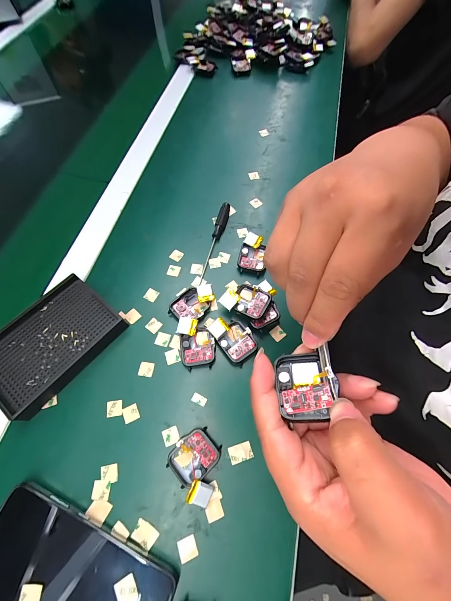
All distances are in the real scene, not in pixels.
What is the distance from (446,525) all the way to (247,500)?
0.183 m

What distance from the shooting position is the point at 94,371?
0.924 ft

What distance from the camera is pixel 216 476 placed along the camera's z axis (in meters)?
0.247

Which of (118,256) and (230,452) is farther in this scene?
(118,256)

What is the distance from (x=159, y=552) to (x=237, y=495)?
7.9 centimetres

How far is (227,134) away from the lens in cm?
46.0

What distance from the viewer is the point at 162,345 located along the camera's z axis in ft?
0.970

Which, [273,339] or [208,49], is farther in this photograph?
[208,49]

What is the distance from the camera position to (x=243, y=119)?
478 millimetres

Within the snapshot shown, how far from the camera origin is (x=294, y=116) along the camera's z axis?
48.8 cm

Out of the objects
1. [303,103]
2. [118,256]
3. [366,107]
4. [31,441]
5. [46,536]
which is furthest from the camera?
[366,107]

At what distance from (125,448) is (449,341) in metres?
0.297

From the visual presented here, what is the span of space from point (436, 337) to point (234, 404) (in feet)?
0.627

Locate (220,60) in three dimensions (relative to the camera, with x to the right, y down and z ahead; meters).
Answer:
(-0.010, -0.528, 0.561)

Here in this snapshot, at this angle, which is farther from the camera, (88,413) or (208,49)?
(208,49)

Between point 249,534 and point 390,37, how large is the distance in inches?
35.43

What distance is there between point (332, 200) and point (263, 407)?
12.2 centimetres

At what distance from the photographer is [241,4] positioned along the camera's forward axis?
58.6 cm

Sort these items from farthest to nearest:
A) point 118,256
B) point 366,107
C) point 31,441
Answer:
point 366,107 → point 118,256 → point 31,441

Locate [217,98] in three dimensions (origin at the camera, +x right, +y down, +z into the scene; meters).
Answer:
(-0.016, -0.390, 0.492)

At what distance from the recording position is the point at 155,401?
27.2 cm

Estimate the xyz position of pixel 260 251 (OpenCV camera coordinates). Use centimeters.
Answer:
(4.7, -6.7, 34.5)

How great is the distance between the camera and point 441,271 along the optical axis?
0.209 meters
